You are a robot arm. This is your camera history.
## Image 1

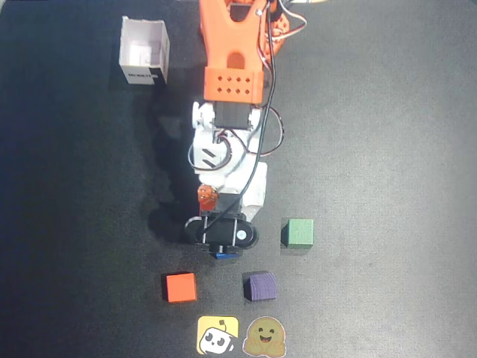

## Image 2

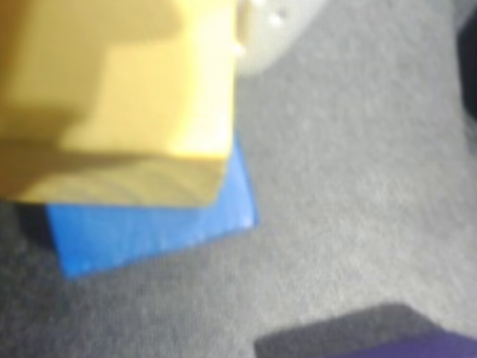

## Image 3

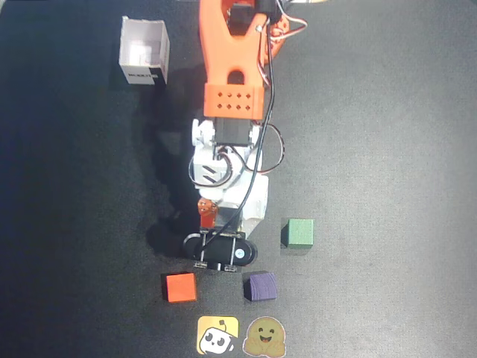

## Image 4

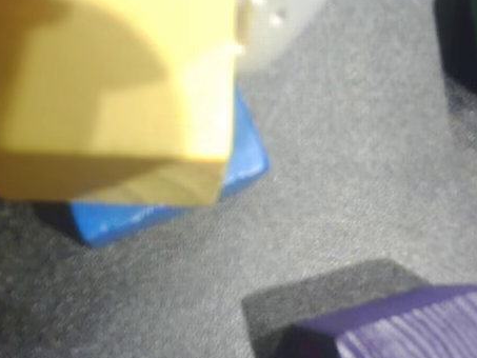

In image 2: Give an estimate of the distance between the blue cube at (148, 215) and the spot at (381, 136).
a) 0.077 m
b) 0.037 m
b
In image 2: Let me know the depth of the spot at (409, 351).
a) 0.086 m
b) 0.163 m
a
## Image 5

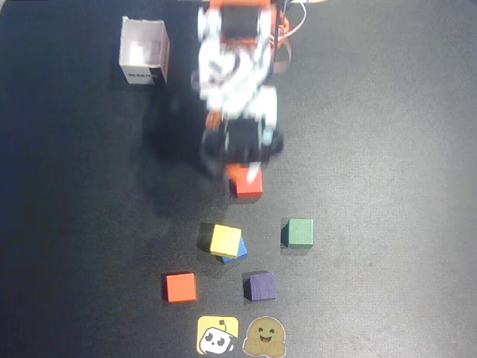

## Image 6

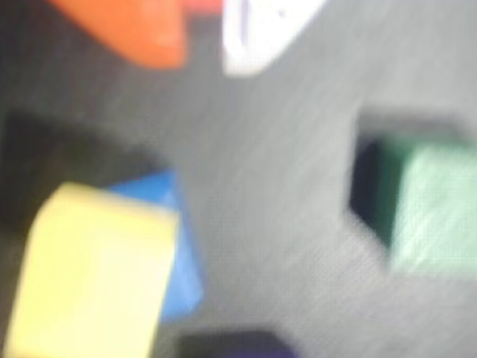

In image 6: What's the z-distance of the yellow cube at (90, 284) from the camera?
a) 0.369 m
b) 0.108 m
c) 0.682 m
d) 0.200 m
b
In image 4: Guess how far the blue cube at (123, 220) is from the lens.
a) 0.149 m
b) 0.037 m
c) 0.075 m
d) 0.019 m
c
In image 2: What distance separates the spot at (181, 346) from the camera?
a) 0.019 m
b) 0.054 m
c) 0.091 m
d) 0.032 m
c
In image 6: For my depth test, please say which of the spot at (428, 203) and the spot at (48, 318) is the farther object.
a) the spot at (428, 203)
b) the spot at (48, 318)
a
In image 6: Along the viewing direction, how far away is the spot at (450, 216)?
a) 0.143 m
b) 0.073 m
a
